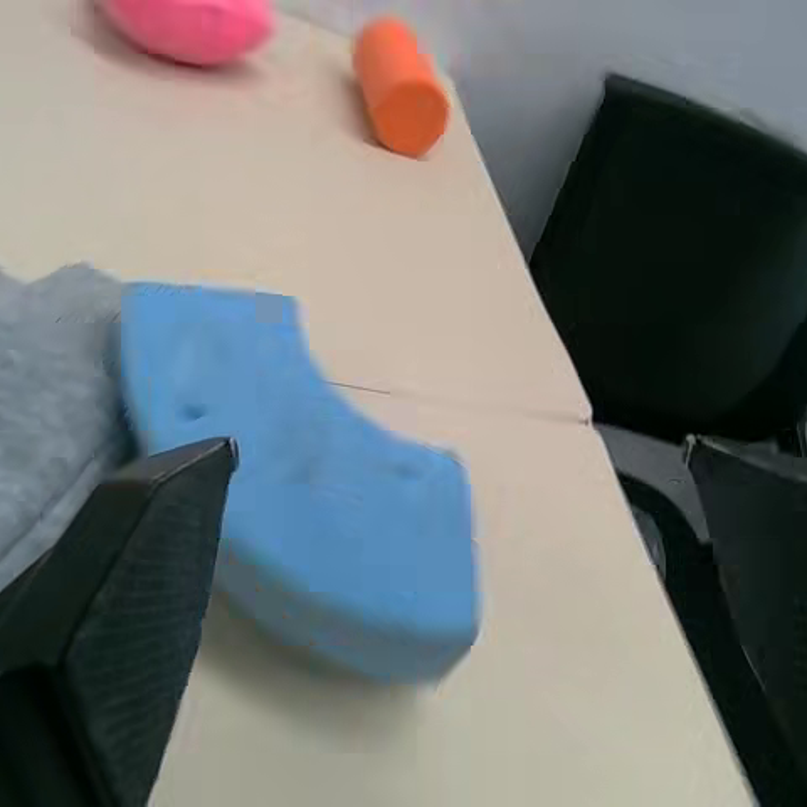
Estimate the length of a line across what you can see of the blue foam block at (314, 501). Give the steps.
Real span ~ 12.0 cm
Edge pixels: (122, 313), (466, 649)
Span in pixels = sqrt((466 - 122)**2 + (649 - 313)**2) = 481 px
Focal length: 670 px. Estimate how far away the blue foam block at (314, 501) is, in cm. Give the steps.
Distance from the camera = focal length * real span / span in pixels = 670 * 12.0 / 481 = 16.7 cm
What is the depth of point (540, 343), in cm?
35.0
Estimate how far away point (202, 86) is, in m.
0.42
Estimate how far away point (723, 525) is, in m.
0.09
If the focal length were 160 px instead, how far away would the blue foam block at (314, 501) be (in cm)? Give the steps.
Distance from the camera = focal length * real span / span in pixels = 160 * 12.0 / 481 = 4.0 cm
